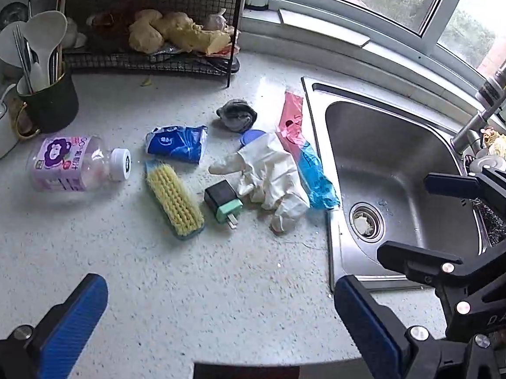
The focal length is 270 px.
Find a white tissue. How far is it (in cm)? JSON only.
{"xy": [269, 169], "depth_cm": 31.6}
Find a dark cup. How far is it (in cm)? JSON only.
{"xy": [53, 108], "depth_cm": 32.7}
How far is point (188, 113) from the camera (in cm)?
41.2
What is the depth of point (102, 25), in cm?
38.2
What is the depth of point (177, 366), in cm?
22.3
